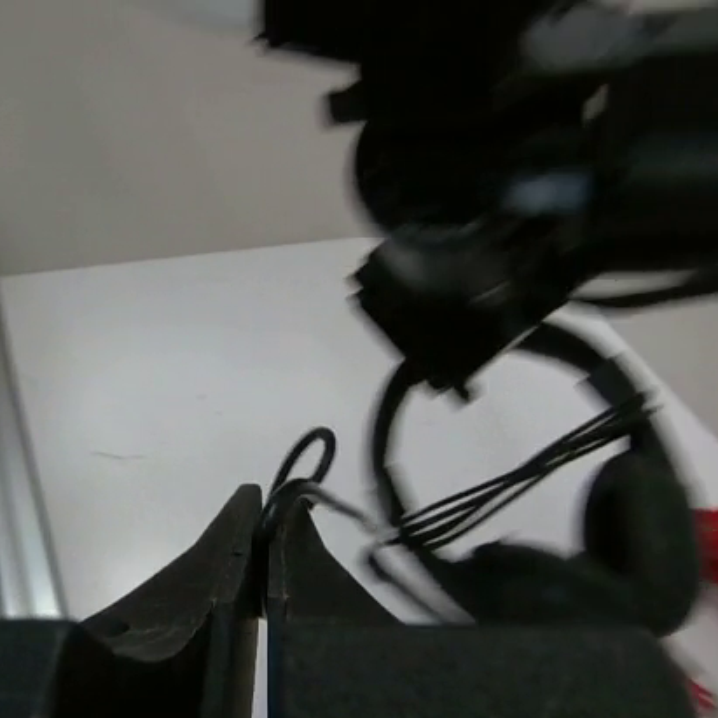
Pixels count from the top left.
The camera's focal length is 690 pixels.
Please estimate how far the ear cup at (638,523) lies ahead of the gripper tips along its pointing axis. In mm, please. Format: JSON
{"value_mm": 88}

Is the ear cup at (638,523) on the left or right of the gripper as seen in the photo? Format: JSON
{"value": "right"}

